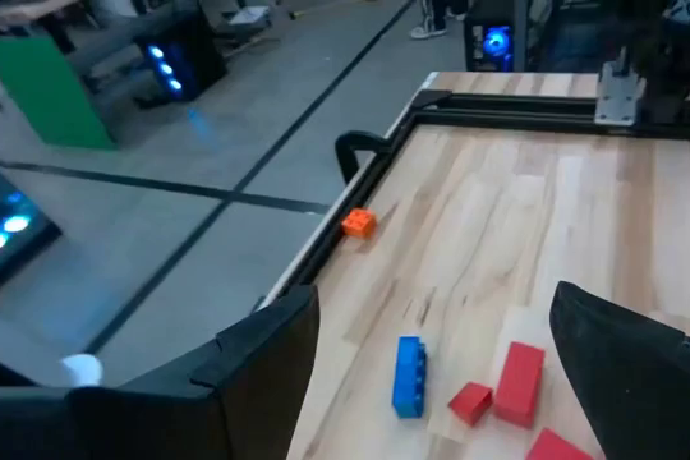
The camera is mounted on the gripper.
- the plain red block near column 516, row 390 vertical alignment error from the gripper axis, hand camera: 18 centimeters down
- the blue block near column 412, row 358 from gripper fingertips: 28 centimeters
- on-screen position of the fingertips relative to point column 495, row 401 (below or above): above
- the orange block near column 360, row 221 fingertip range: 43 centimeters
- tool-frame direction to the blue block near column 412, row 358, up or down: down
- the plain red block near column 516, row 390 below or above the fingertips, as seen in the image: below
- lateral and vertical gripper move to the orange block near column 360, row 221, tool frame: 6 centimeters left / 11 centimeters down
